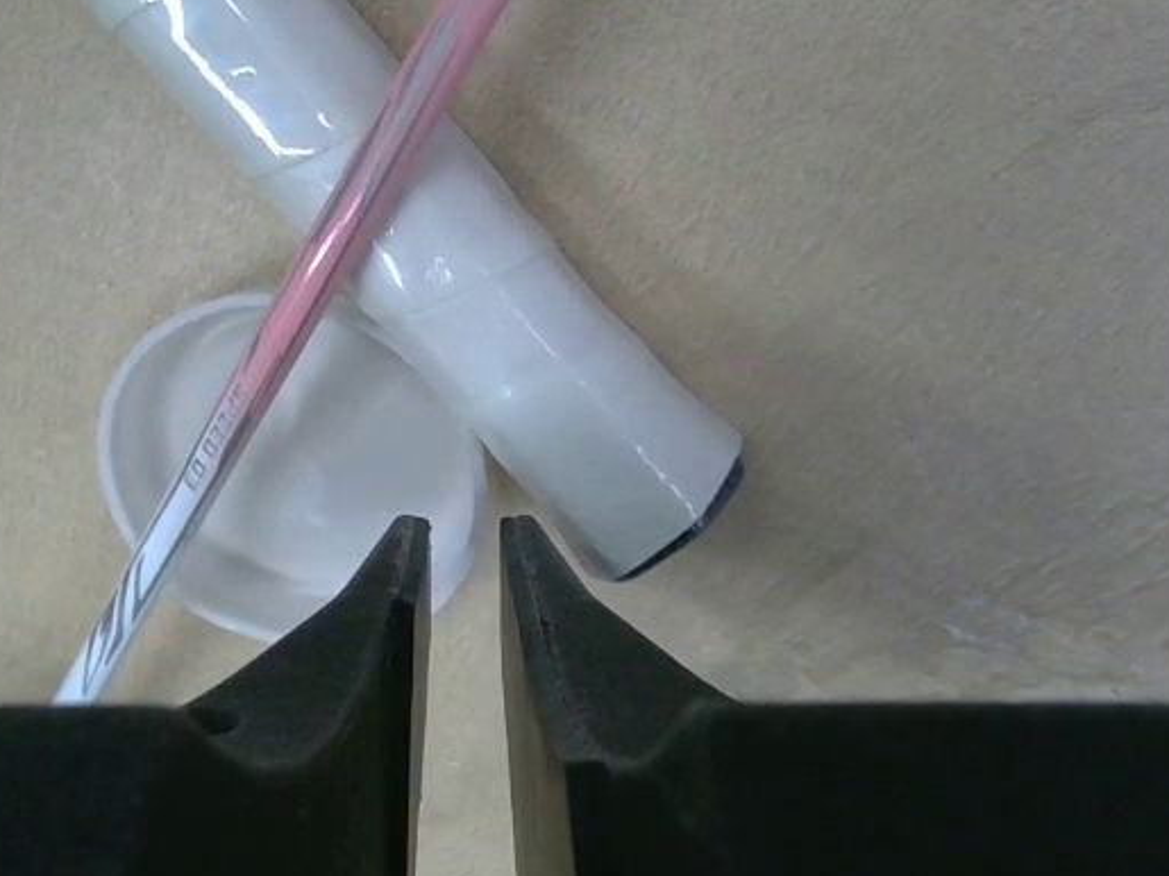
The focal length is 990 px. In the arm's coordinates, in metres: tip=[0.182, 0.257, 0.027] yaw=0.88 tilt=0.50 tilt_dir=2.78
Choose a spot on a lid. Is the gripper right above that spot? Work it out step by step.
Lid: pixel (382, 443)
Going straight down, the gripper lands at: (486, 472)
Offset right in the image: about -0.017 m
Offset up in the image: about 0.004 m
Image right, in the arm's axes = (cos(yaw), sin(yaw)) = (cos(0.88), sin(0.88)) = (0.637, 0.771)
Image up, in the arm's axes = (-sin(yaw), cos(yaw)) = (-0.771, 0.637)
Move = offset right * image right + offset up * image up = -0.017 * (0.637, 0.771) + 0.004 * (-0.771, 0.637) = (-0.014, -0.011) m
Target = tip + move = (0.182, 0.257) + (-0.014, -0.011) = (0.168, 0.246) m
Length of the move = sqrt((-0.014)^2 + (-0.011)^2) = 0.018 m
Lined up (within 0.02 m)? 0.018 < 0.02, so yes
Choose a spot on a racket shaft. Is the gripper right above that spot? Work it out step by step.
Racket shaft: pixel (357, 214)
Going straight down, the gripper lands at: (486, 472)
Offset right in the image: about -0.012 m
Offset up in the image: about 0.049 m
Image right, in the arm's axes = (cos(yaw), sin(yaw)) = (cos(0.88), sin(0.88)) = (0.637, 0.771)
Image up, in the arm's axes = (-sin(yaw), cos(yaw)) = (-0.771, 0.637)
Move = offset right * image right + offset up * image up = -0.012 * (0.637, 0.771) + 0.049 * (-0.771, 0.637) = (-0.045, 0.022) m
Target = tip + move = (0.182, 0.257) + (-0.045, 0.022) = (0.137, 0.279) m
Length of the move = sqrt((-0.045)^2 + 0.022^2) = 0.050 m
Lined up (within 0.02 m)? 0.050 >= 0.02, so no
